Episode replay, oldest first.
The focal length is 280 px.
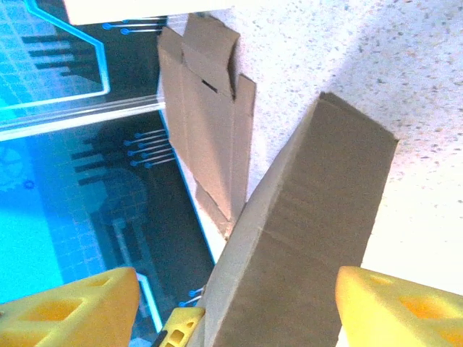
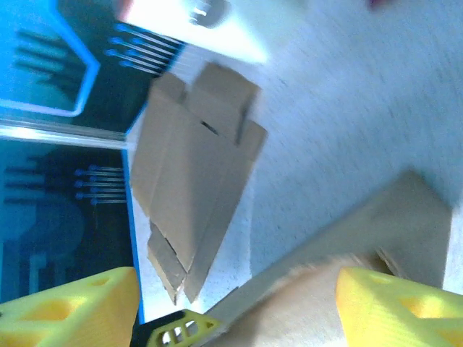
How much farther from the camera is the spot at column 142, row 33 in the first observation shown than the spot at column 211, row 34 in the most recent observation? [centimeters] 32.6
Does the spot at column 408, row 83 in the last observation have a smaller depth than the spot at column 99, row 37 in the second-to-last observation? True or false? True
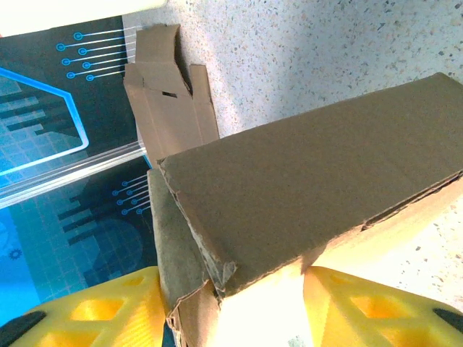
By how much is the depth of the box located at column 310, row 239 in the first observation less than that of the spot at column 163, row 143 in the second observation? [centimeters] 50.7
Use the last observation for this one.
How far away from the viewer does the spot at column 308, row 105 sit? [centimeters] 23.9
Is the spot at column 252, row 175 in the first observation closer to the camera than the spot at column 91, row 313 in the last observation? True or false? False
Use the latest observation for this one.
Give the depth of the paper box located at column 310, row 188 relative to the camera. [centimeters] 9.2
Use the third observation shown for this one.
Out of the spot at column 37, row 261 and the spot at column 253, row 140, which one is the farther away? spot at column 37, row 261
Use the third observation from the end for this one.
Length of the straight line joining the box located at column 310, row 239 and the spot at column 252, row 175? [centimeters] 33.1
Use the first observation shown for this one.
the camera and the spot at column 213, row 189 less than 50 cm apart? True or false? False
